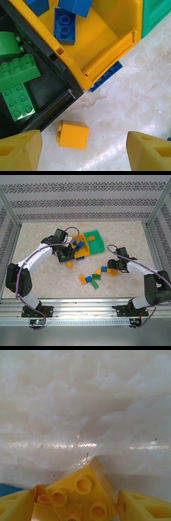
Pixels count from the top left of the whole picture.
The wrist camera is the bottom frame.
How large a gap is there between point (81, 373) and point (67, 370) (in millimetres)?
12

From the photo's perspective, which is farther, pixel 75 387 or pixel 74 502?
pixel 75 387

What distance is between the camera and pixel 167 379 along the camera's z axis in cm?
11.5

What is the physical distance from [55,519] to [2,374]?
0.429 ft

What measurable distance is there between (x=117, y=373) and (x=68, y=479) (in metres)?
0.087

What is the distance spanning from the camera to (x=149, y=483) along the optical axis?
116mm

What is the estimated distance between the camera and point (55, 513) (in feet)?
0.329

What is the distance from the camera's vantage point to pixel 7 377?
0.437 ft

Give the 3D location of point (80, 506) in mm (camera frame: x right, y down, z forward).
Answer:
(-3, 43, 90)

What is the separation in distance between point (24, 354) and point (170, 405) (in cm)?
12.6

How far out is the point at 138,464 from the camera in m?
0.117

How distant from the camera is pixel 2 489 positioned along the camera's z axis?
122 mm

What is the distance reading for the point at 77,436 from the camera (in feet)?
0.406

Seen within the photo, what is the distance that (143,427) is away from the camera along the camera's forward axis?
11.7 cm

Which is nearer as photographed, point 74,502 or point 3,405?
point 74,502

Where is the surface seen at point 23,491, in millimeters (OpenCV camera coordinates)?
(-35, 32, 82)
